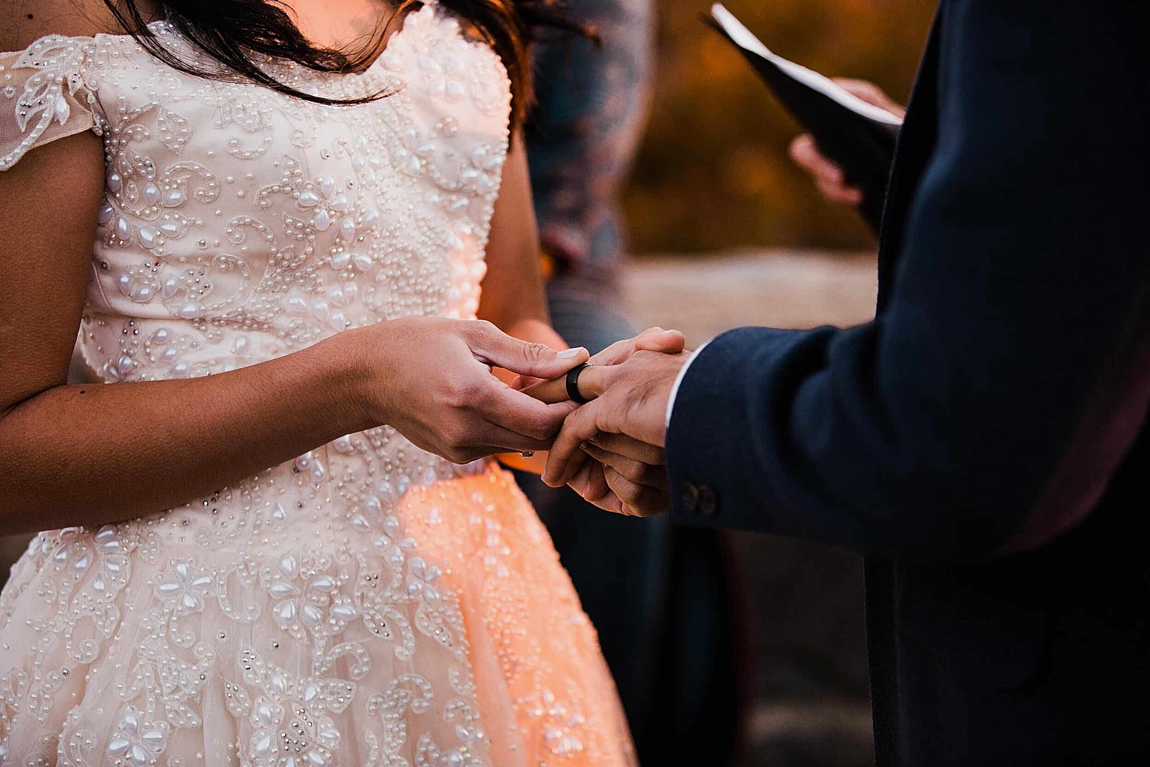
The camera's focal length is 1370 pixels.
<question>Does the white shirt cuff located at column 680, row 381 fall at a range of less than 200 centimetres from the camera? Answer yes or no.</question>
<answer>yes</answer>
